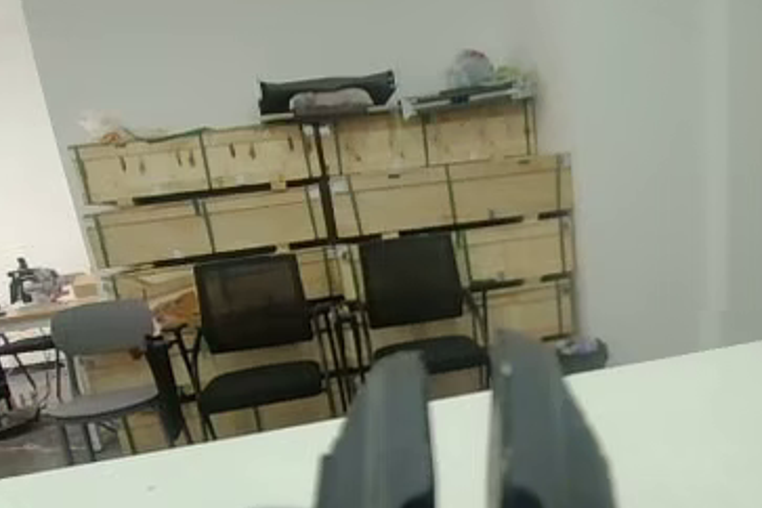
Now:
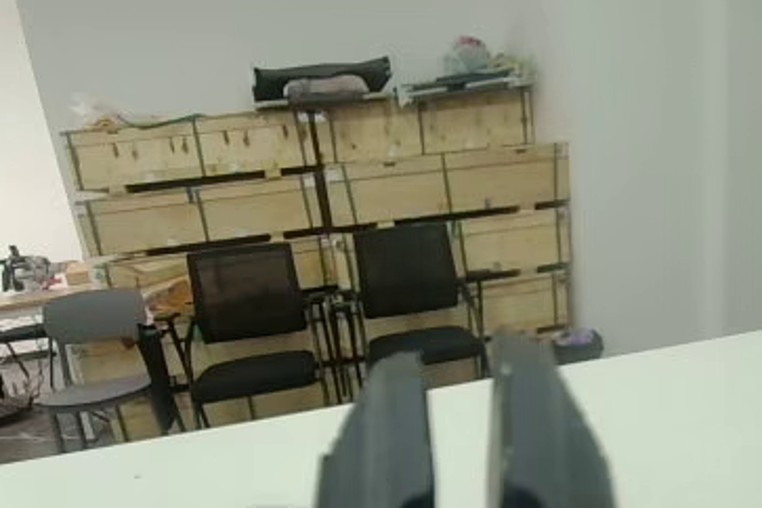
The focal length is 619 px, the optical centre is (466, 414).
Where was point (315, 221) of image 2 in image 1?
[321, 232]
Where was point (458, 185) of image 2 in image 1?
[462, 196]
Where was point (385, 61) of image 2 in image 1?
[389, 75]
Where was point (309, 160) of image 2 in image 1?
[314, 172]
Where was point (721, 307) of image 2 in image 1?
[724, 315]
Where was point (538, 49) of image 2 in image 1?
[540, 61]
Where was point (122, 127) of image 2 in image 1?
[130, 140]
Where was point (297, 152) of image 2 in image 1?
[302, 164]
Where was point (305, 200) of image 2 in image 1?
[310, 212]
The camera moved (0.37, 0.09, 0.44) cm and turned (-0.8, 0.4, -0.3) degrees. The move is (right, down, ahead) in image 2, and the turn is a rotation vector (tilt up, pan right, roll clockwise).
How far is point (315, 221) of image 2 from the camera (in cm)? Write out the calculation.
Match in image 1: (321, 232)
Lens distortion: small
Without the rotation = (321, 232) rotated by (0.8, -0.4, 0.3) degrees = (317, 221)
Disparity in x = 317 - 315 = 2 px, too small to triangulate
Depth by eye ~ 290.5 cm
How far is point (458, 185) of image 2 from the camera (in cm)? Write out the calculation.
Match in image 1: (462, 196)
Lens distortion: small
Without the rotation = (462, 196) rotated by (0.8, -0.4, 0.3) degrees = (459, 186)
Disparity in x = 459 - 458 = 1 px, too small to triangulate
Depth by eye ~ 288.6 cm
